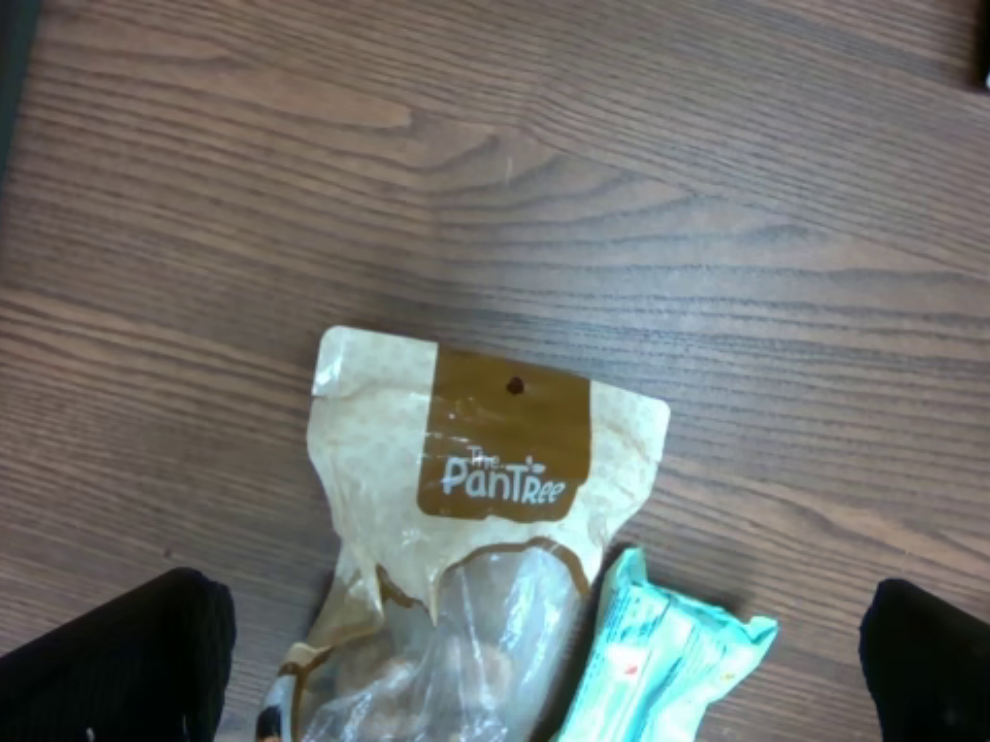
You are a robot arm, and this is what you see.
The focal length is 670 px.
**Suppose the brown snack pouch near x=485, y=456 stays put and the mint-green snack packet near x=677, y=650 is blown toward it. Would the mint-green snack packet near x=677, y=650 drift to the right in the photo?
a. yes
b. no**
b.

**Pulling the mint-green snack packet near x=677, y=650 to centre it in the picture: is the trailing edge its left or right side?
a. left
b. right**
b.

